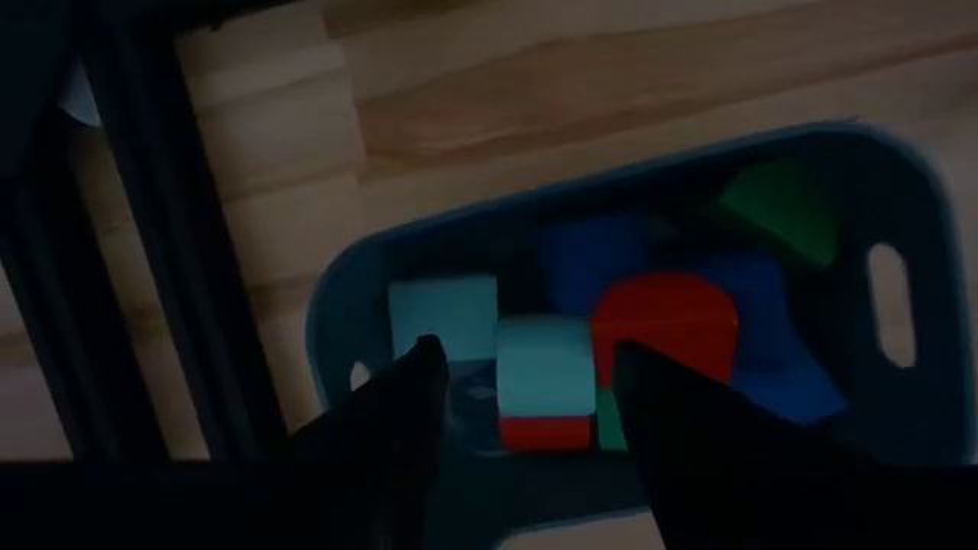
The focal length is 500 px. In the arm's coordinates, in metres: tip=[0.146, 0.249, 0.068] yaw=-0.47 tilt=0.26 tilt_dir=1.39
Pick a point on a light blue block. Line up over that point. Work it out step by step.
Light blue block: pixel (544, 356)
Spot straight below the gripper: (537, 327)
Gap right in the picture ~ 0.003 m
Gap up in the picture ~ -0.008 m
Picture right, in the arm's axes = (cos(yaw), sin(yaw)) = (cos(-0.47), sin(-0.47)) = (0.892, -0.453)
Picture up, in the arm's axes = (-sin(yaw), cos(yaw)) = (0.453, 0.892)
Move = gap right * picture right + gap up * picture up = 0.003 * (0.892, -0.453) + (-0.008) * (0.453, 0.892) = (-0.001, -0.008) m
New position = tip + move = (0.146, 0.249) + (-0.001, -0.008) = (0.145, 0.241) m
Distance to move = sqrt((-0.001)**2 + (-0.008)**2) = 0.008 m
Lined up before the move (within 0.02 m)? 0.008 < 0.02, so yes
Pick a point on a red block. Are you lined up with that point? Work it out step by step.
Red block: pixel (663, 310)
Spot straight below the gripper: (537, 327)
Gap right in the picture ~ 0.035 m
Gap up in the picture ~ 0.008 m
Picture right, in the arm's axes = (cos(yaw), sin(yaw)) = (cos(-0.47), sin(-0.47)) = (0.892, -0.453)
Picture up, in the arm's axes = (-sin(yaw), cos(yaw)) = (0.453, 0.892)
Move = gap right * picture right + gap up * picture up = 0.035 * (0.892, -0.453) + 0.008 * (0.453, 0.892) = (0.035, -0.009) m
New position = tip + move = (0.146, 0.249) + (0.035, -0.009) = (0.181, 0.240) m
Distance to move = sqrt(0.035**2 + (-0.009)**2) = 0.036 m
Lined up (within 0.02 m)? 0.036 >= 0.02, so no
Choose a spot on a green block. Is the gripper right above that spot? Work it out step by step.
Green block: pixel (769, 205)
Spot straight below the gripper: (537, 327)
Gap right in the picture ~ 0.063 m
Gap up in the picture ~ 0.037 m
Picture right, in the arm's axes = (cos(yaw), sin(yaw)) = (cos(-0.47), sin(-0.47)) = (0.892, -0.453)
Picture up, in the arm's axes = (-sin(yaw), cos(yaw)) = (0.453, 0.892)
Move = gap right * picture right + gap up * picture up = 0.063 * (0.892, -0.453) + 0.037 * (0.453, 0.892) = (0.073, 0.004) m
New position = tip + move = (0.146, 0.249) + (0.073, 0.004) = (0.219, 0.253) m
Distance to move = sqrt(0.073**2 + 0.004**2) = 0.073 m
Lined up (within 0.02 m)? 0.073 >= 0.02, so no
